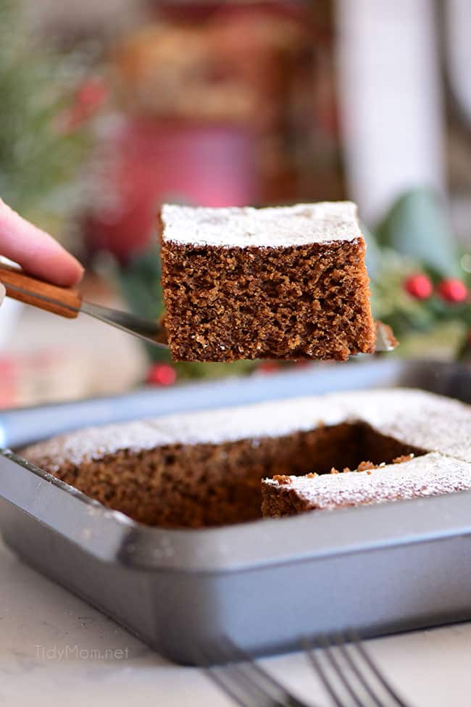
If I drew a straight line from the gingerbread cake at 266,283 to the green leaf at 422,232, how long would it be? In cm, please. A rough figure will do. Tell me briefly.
Best guess: 27 cm.

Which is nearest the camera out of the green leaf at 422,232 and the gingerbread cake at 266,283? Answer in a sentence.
It looks like the gingerbread cake is nearer.

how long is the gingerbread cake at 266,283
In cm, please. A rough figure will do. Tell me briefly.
close to 7 cm

